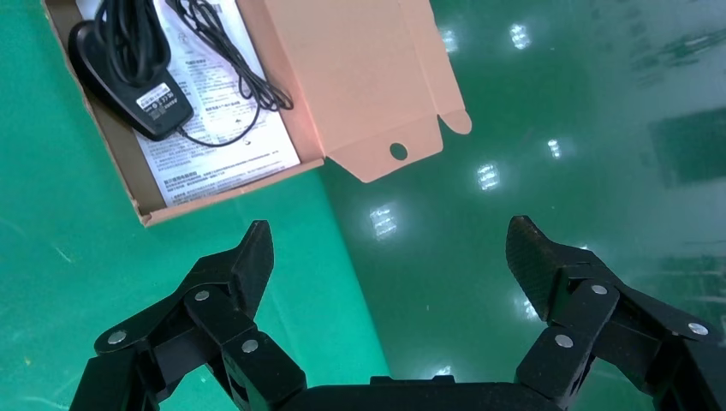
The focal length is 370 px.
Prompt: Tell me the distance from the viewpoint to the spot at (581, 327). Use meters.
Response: 0.084 meters

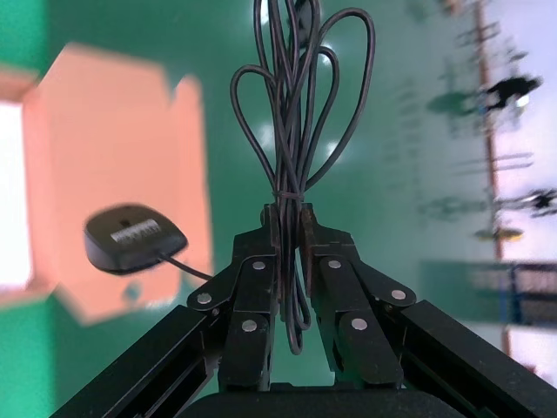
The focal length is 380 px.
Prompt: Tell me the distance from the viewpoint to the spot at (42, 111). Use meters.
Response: 0.472 meters

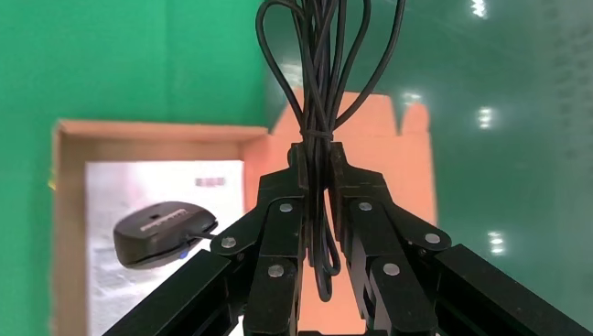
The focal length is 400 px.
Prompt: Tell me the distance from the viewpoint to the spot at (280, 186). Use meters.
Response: 0.129 meters

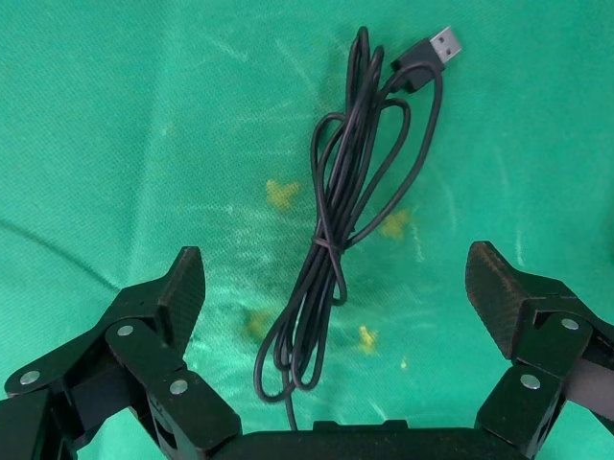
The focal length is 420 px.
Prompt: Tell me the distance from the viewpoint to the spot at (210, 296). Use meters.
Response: 0.188 meters

